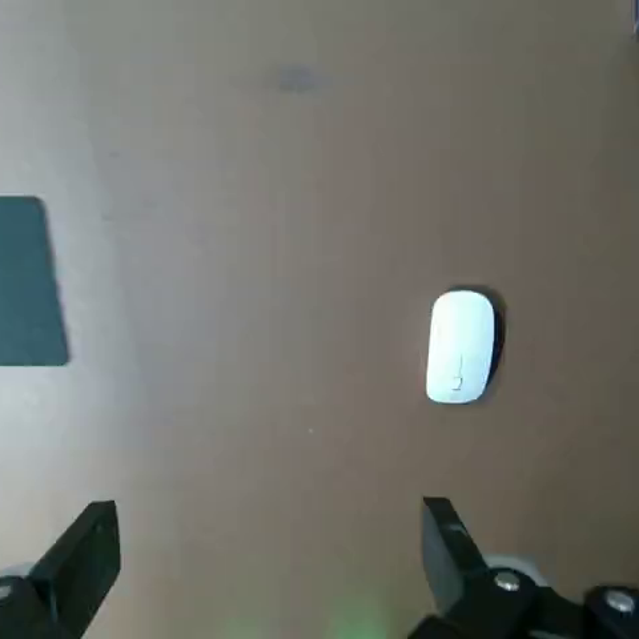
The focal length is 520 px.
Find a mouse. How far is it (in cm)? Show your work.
Location: (461, 345)
Endpoints: (456, 403), (467, 290)
Size in pixels = √((467 - 456)² + (403 - 290)²) = 114 px
Actual size ≈ 11.4 cm
Depth = focal length · actual size / size in pixels = 520 · 11.4 / 114 = 52.0 cm
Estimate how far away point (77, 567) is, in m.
0.113
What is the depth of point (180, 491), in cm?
56.1
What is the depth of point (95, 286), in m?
0.493
